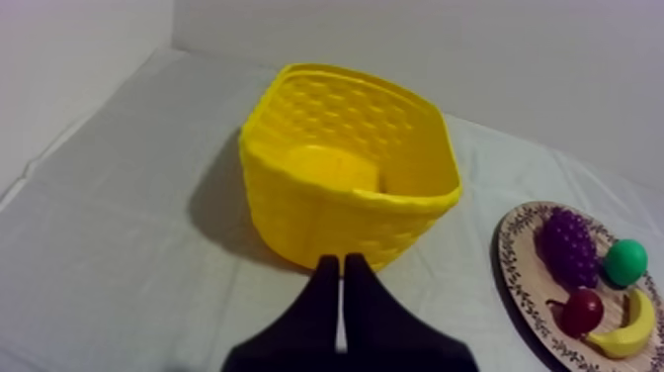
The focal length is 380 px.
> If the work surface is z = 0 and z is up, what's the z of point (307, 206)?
It's 0.09m up.
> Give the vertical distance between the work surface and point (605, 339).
Its height is 0.02m.
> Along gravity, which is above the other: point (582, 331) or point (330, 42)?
Point (330, 42) is higher.
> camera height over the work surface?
It's 0.28m up.
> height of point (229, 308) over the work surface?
Its height is 0.00m.
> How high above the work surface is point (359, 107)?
Its height is 0.07m.
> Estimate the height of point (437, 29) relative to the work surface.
Its height is 0.15m.
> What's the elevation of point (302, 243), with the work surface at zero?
It's 0.04m up.
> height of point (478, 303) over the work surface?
Its height is 0.00m.
